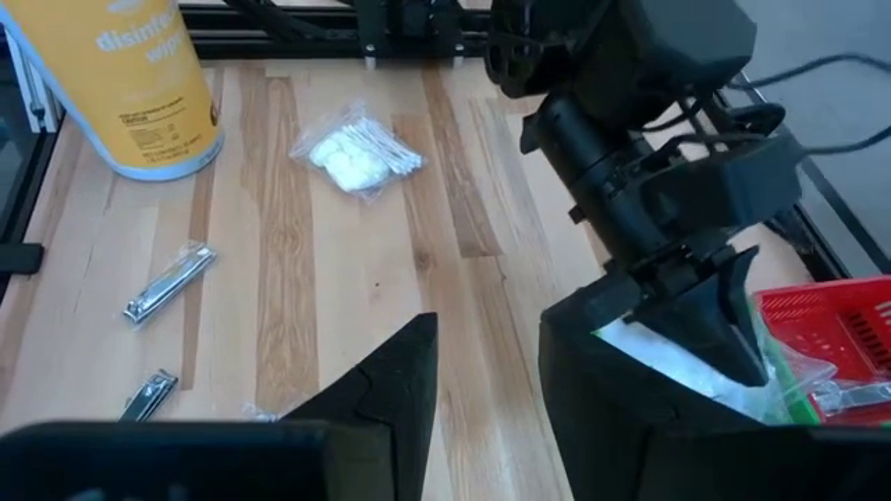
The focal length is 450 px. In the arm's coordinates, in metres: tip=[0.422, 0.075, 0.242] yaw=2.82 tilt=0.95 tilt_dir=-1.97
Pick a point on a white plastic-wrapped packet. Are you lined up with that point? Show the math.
White plastic-wrapped packet: at (348, 145)
Where the gripper would land if lowered straight down: (419, 474)
Gap right in the picture ≈ -0.084 m
Gap up in the picture ≈ 0.290 m
Picture right, in the arm's axes = (cos(yaw), sin(yaw)) = (cos(2.82), sin(2.82)) = (-0.949, 0.316)
Picture up, in the arm's axes = (-sin(yaw), cos(yaw)) = (-0.316, -0.949)
Move = gap right × picture right + gap up × picture up = -0.084 × (-0.949, 0.316) + 0.290 × (-0.316, -0.949) = (-0.012, -0.302) m
Goal = tip + move = (0.422, 0.075) + (-0.012, -0.302) = (0.410, -0.227) m
Distance to move = √((-0.012)² + (-0.302)²) = 0.302 m
Lined up (within 0.02 m)? 0.302 ≥ 0.02, so no
